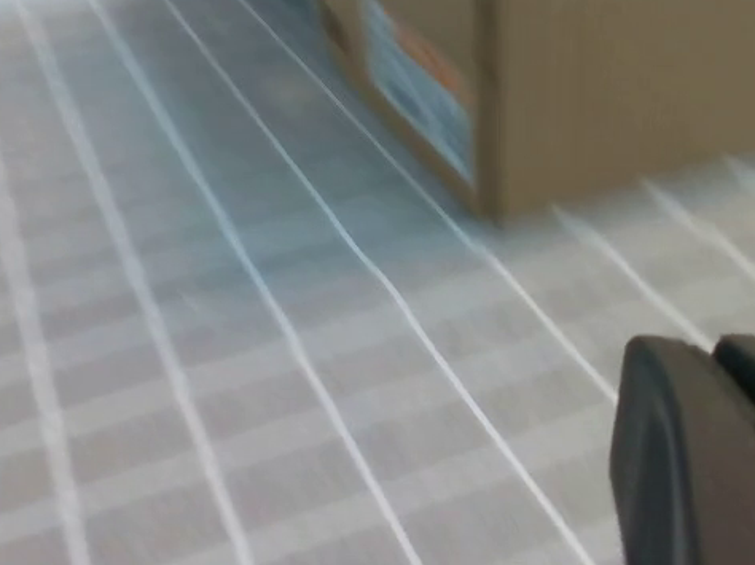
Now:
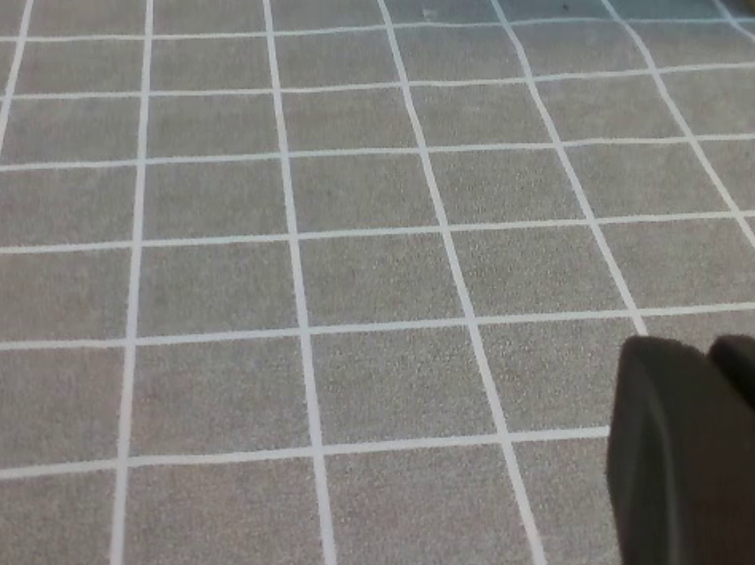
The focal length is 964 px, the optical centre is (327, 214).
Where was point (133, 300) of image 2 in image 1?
out of view
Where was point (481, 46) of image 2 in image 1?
[244, 319]
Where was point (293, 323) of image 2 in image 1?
out of view
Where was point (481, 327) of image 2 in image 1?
out of view
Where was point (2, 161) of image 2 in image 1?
out of view
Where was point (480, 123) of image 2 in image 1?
[253, 404]
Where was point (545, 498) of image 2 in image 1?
out of view
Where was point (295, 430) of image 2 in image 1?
out of view
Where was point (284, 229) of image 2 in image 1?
out of view
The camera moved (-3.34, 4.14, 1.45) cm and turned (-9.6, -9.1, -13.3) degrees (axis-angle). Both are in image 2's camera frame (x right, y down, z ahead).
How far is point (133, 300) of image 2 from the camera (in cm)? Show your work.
Same point in image 1: out of view, so can't triangulate
Depth ≈ 27.8 cm
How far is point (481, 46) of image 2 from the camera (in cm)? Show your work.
Same point in image 1: (244, 319)
Lens distortion: small
Corrected for the turn = (244, 319) rotated by (9.6, 9.1, 13.3) degrees = (393, 154)
Disparity in y = 154 − 46 = 108 px
Pixels from centre = 154 − 214 = -60 px
Depth = (focal length × move down − pixels from centre × move ahead) ÷ disparity = (964 × 4.14 − (-60) × 1.45) ÷ 108 = (3990.96 − (-87)) ÷ 108 = 4077.96 ÷ 108 = 37.8 cm
